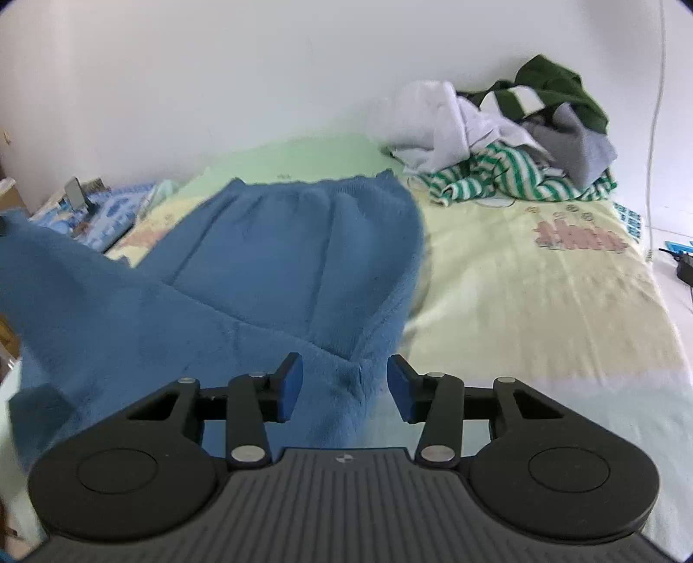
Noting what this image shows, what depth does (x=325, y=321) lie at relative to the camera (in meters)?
0.251

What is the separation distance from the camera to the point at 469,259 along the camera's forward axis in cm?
29.4

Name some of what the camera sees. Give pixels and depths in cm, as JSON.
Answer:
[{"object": "pale yellow-green sheet", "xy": [542, 295], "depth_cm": 24.6}]

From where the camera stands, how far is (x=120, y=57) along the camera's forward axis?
53.6cm

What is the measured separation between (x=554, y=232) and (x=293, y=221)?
0.307 meters

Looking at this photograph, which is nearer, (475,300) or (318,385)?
(318,385)

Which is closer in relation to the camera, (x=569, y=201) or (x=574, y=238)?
(x=574, y=238)

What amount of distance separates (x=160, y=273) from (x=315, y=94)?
1.519ft

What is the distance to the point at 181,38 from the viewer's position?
0.506 metres

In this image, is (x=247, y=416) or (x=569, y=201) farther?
(x=569, y=201)

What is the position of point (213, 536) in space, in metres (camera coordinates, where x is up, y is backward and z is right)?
(-0.039, -0.035, -0.021)

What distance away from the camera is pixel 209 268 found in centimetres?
32.5

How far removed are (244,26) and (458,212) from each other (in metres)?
0.576

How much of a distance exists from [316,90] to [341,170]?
0.221 meters

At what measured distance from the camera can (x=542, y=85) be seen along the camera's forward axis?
38.4 centimetres

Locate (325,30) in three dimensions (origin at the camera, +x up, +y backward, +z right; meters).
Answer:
(0.477, -0.469, -0.044)

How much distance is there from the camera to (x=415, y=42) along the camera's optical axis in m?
0.450

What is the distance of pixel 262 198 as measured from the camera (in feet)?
1.451
